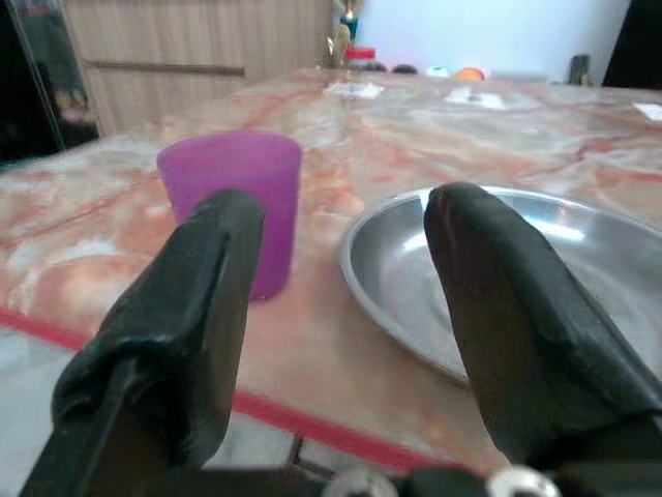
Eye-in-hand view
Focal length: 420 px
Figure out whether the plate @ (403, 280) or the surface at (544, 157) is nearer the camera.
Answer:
The plate @ (403, 280)
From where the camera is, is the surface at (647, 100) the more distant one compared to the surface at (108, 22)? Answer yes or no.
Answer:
No
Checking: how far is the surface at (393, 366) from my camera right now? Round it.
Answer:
~19 centimeters
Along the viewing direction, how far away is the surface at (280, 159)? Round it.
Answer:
~22 centimeters
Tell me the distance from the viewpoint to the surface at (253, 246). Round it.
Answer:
~9 centimeters
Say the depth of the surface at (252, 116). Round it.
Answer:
~58 centimeters
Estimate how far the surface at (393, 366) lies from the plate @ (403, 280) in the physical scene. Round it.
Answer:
~6 centimeters
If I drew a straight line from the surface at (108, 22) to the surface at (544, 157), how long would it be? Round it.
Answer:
~110 centimeters
